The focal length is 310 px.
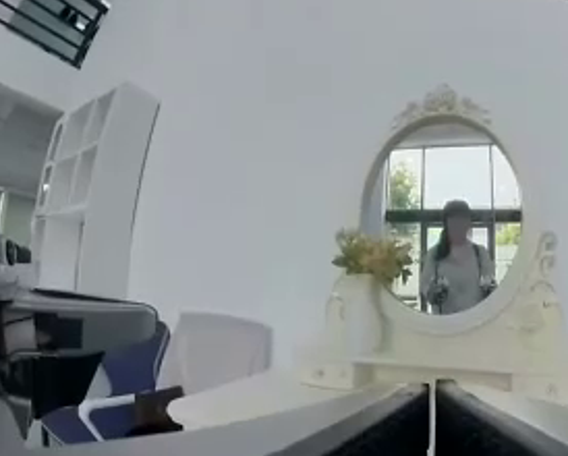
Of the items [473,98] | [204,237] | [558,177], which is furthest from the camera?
[204,237]

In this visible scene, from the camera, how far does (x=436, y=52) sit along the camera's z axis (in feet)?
2.750

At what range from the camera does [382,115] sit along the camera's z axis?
2.982ft

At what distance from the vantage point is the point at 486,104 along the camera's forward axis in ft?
2.347

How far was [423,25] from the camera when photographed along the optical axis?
0.887 m

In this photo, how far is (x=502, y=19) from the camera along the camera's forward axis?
72.9 centimetres

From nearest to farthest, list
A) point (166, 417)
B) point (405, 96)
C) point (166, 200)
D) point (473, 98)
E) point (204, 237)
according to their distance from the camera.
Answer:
point (473, 98), point (405, 96), point (166, 417), point (204, 237), point (166, 200)

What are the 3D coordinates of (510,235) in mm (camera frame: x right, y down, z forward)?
(558, 20, 643)

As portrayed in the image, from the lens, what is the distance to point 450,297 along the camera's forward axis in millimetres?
717

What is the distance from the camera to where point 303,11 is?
1.246 meters

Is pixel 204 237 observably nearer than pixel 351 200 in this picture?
No

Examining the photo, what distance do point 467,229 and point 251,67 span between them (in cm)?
112.3

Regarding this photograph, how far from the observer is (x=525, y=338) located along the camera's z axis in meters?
0.562

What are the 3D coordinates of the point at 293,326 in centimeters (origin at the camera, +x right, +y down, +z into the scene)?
(1.8, 30.6, 99.4)

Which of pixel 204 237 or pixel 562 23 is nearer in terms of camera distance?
pixel 562 23

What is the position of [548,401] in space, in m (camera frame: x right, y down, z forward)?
(0.498, 0.375, 0.430)

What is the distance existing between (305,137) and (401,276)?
578mm

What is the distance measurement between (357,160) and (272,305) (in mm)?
538

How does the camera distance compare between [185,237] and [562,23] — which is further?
[185,237]

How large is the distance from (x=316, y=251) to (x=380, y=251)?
0.899 feet

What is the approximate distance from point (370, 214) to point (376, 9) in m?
0.805

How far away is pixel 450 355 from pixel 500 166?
52.4 cm

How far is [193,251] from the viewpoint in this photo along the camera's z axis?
52.80 inches
